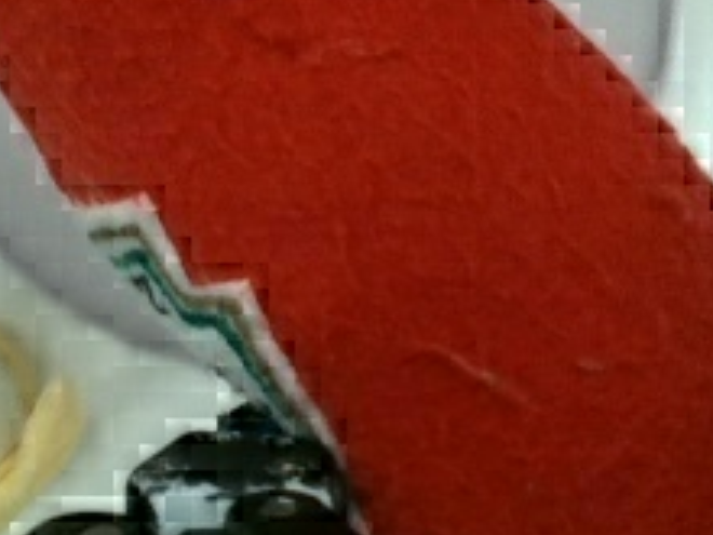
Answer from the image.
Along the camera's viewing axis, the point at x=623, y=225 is 11.3 centimeters out.
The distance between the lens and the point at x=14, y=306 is 31.0 centimeters.
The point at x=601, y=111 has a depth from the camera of 11.2 centimeters.
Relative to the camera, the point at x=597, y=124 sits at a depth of 11.2 centimeters.
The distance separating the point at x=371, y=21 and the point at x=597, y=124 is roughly 2.8 centimeters.
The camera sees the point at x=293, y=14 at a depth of 10.7 centimeters.
